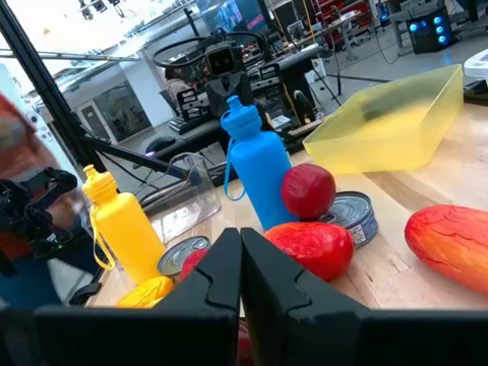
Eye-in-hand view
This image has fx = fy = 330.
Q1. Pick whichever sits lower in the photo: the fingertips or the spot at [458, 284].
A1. The spot at [458, 284] is lower in the photo.

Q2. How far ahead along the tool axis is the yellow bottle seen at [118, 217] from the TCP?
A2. 0.331m ahead.

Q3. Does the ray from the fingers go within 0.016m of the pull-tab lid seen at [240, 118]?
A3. No

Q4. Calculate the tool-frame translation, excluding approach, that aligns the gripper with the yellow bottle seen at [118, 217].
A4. Go 0.140m to the left and 0.152m down.

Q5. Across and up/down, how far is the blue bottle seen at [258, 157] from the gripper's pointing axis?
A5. You'd move 0.053m to the right and 0.059m down.

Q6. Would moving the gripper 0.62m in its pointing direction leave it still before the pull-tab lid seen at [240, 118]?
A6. No

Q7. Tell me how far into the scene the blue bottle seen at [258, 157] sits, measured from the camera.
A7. Roughly 0.426m.

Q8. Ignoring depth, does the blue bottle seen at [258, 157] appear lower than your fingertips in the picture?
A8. No.

